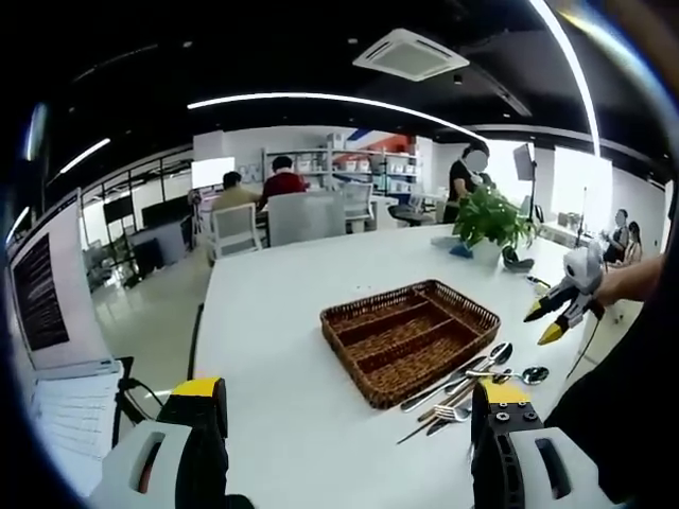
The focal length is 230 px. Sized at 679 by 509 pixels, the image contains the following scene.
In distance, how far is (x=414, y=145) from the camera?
17.968 feet

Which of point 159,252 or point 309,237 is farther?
point 159,252

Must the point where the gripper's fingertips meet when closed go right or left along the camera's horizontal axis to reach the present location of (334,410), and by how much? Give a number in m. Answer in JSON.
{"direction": "left", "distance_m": 0.024}

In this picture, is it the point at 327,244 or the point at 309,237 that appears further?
the point at 309,237

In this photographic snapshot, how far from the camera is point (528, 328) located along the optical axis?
1.483 ft

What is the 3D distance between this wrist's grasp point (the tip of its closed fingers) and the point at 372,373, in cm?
28.7

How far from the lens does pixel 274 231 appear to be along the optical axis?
1.252 meters

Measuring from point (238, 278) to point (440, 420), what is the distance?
76.7cm

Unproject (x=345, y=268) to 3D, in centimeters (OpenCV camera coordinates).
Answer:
(-2.2, -2.3, 82.2)

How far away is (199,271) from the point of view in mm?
2846

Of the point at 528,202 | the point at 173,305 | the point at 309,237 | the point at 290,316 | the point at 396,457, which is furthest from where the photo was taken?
the point at 173,305

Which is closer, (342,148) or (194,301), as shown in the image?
(194,301)

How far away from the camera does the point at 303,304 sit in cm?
60.0

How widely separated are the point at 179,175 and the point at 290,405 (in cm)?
623.7

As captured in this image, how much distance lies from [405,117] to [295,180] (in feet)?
14.706

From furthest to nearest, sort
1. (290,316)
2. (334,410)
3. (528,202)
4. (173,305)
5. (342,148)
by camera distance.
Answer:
(342,148) > (173,305) > (528,202) > (290,316) > (334,410)

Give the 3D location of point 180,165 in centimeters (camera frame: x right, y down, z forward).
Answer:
(-439.3, -281.4, 398.5)

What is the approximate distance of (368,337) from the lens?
46.8 centimetres

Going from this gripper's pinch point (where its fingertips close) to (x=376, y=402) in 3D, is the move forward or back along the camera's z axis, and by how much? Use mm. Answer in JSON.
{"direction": "forward", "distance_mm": 182}

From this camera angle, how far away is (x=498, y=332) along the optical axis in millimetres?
456

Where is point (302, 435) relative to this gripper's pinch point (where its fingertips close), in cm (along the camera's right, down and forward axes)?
(-6.8, 18.3, 13.5)

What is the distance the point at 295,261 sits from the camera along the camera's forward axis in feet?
2.939

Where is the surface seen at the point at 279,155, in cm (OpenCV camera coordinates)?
(-179.4, -299.0, 480.4)

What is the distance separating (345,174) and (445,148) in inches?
126.61

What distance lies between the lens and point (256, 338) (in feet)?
1.510

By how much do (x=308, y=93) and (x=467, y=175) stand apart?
10.506 ft

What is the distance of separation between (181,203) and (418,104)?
18.613 ft
